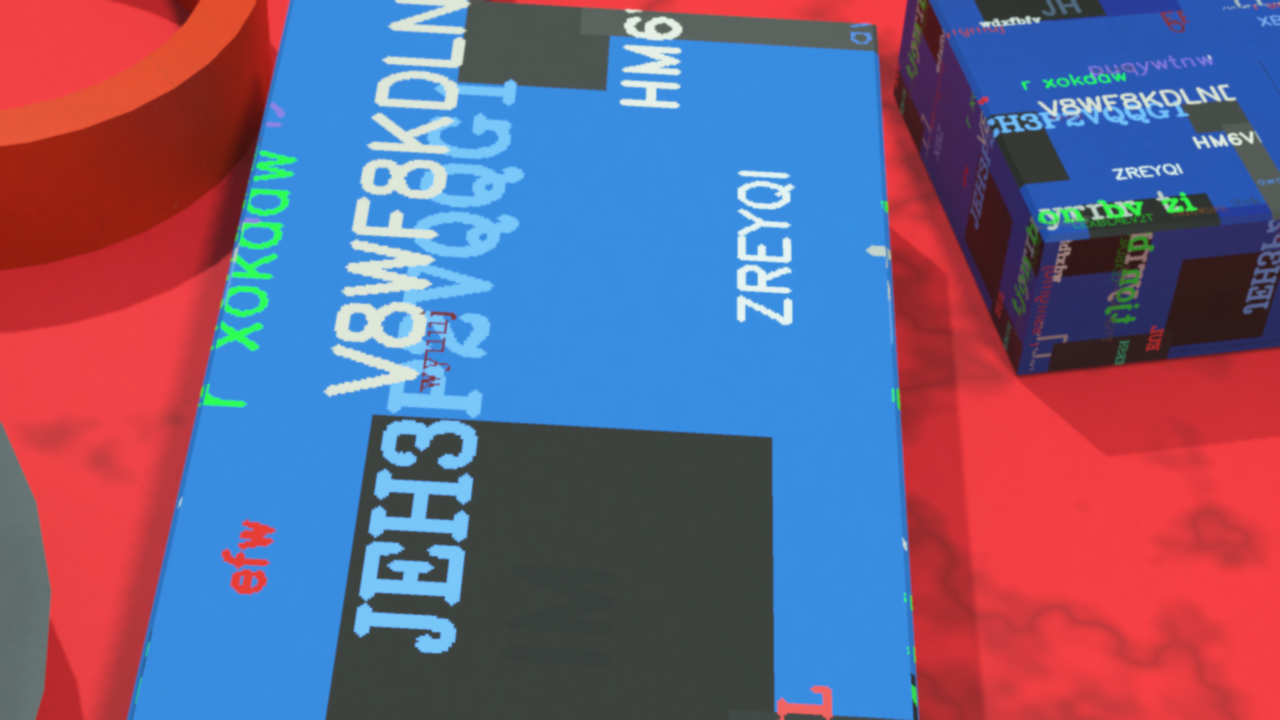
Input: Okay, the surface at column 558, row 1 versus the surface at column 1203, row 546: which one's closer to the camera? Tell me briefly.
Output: The surface at column 1203, row 546, I think.
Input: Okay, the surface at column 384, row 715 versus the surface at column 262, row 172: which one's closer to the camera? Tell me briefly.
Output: The surface at column 384, row 715, I think.
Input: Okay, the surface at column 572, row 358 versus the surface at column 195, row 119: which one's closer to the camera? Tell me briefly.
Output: The surface at column 572, row 358, I think.
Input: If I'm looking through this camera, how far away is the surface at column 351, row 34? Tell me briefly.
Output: About 37.7 cm.
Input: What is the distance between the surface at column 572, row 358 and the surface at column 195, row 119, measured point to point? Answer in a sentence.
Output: It comes to 9.5 cm.
